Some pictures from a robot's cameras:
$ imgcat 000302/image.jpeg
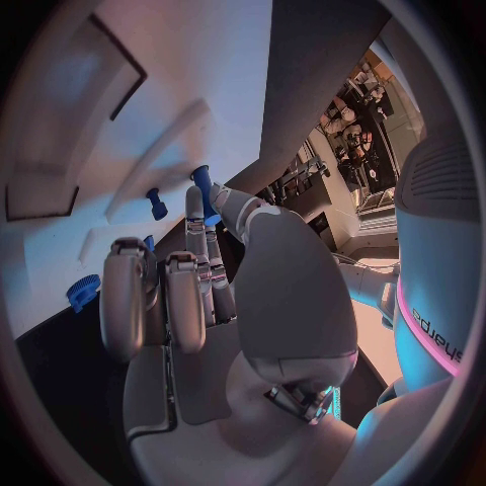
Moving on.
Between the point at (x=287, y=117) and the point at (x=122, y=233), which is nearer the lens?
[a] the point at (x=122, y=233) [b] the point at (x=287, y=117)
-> [a] the point at (x=122, y=233)
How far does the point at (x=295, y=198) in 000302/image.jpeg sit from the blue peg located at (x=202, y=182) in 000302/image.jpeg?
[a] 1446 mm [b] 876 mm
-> [a] 1446 mm
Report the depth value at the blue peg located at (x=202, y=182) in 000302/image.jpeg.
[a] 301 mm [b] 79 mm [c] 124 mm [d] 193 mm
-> [c] 124 mm
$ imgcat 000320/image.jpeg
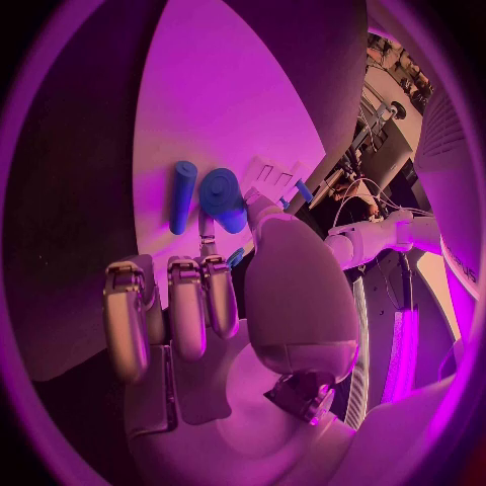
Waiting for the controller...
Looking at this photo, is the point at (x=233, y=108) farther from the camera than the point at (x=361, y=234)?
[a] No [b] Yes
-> [a] No
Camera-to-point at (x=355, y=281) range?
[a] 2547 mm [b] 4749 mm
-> [a] 2547 mm
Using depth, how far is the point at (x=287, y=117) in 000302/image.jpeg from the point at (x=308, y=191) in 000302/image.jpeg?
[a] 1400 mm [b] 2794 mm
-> [a] 1400 mm
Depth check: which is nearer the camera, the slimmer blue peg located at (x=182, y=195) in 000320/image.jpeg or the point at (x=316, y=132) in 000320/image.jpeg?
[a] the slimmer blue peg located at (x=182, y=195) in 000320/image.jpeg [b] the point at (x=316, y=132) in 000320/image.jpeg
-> [a] the slimmer blue peg located at (x=182, y=195) in 000320/image.jpeg
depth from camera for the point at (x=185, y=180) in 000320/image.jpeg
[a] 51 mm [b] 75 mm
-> [b] 75 mm
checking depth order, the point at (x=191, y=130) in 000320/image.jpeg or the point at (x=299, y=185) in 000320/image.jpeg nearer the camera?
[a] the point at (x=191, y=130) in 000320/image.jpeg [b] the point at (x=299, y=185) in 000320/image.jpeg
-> [a] the point at (x=191, y=130) in 000320/image.jpeg
